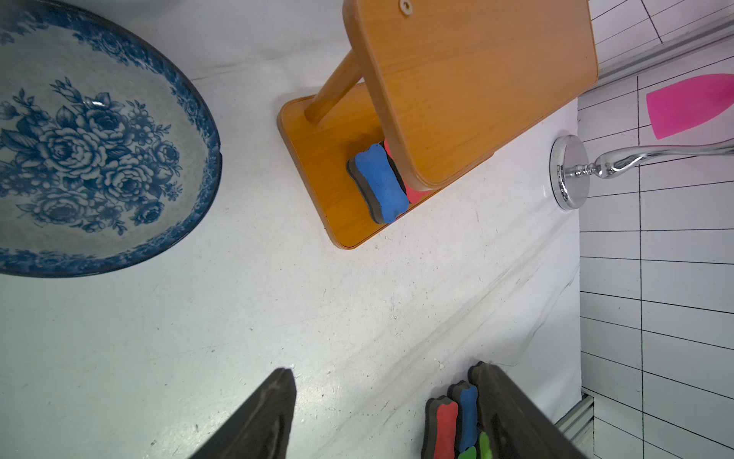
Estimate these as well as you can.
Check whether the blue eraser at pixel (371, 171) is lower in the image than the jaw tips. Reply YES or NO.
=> NO
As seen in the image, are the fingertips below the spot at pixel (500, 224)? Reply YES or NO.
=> YES
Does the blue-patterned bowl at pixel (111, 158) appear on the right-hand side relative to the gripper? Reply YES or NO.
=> NO
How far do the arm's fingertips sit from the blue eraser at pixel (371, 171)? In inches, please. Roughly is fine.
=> 7 in
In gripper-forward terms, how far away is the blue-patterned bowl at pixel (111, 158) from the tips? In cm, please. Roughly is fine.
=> 10 cm
